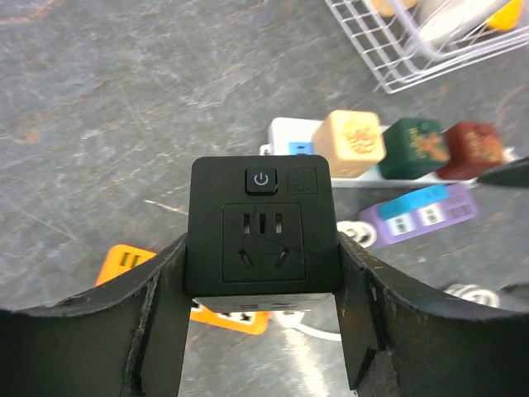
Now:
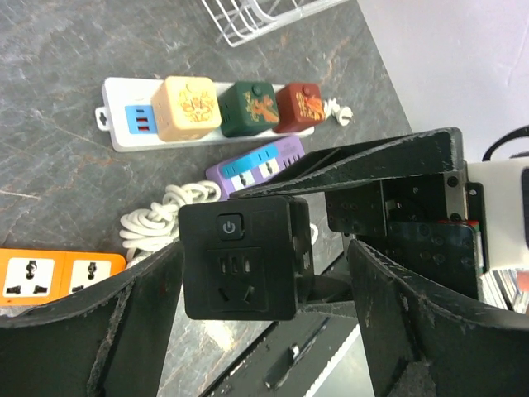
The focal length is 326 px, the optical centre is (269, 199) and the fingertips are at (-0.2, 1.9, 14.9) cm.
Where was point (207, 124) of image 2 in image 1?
[370, 156]
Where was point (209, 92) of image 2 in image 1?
[373, 126]
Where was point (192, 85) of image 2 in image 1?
[356, 118]
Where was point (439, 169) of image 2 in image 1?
out of view
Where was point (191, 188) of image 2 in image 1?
[346, 227]
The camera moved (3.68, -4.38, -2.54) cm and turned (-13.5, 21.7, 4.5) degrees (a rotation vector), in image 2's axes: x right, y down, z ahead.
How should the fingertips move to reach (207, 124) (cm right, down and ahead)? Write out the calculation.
In image 1: (370, 156)
Lens distortion: small
Without the rotation = (370, 156) rotated by (13.5, -21.7, -4.5) degrees = (238, 73)
Parallax in y = 73 − 124 = -51 px
Pixels from centre = 73 − 199 = -126 px
Depth = (focal length × move down − pixels from centre × move ahead) / parallax = (326 × (-4.38) − (-126) × (-2.54)) / (-51) = (-1427.88 − 320.04) / (-51) = -1747.92 / (-51) = 34.3 cm
Right of the camera = (x − centre x) × depth / focal length = (207 − 269) × 34.3 / 326 = -6.5 cm
Down from the camera = (y − centre y) × depth / focal length = (124 − 199) × 34.3 / 326 = -7.9 cm
Offset = (right, down, depth) − fingertips = (-6.5, -7.9, 34.3) − (-0.2, 1.9, 14.9) = (-6.3, -9.8, 19.4) cm
Between the fingers? no
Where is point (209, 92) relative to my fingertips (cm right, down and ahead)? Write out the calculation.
In image 1: (373, 126)
Lens distortion: small
Without the rotation = (373, 126) rotated by (13.5, -21.7, -4.5) degrees = (240, 40)
Parallax in y = 40 − 92 = -52 px
Pixels from centre = 40 − 199 = -159 px
Depth = (focal length × move down − pixels from centre × move ahead) / parallax = (326 × (-4.38) − (-159) × (-2.54)) / (-52) = (-1427.88 − 403.86) / (-52) = -1831.74 / (-52) = 35.2 cm
Right of the camera = (x − centre x) × depth / focal length = (209 − 269) × 35.2 / 326 = -6.5 cm
Down from the camera = (y − centre y) × depth / focal length = (92 − 199) × 35.2 / 326 = -11.6 cm
Offset = (right, down, depth) − fingertips = (-6.5, -11.6, 35.2) − (-0.2, 1.9, 14.9) = (-6.3, -13.5, 20.3) cm
Between the fingers? no
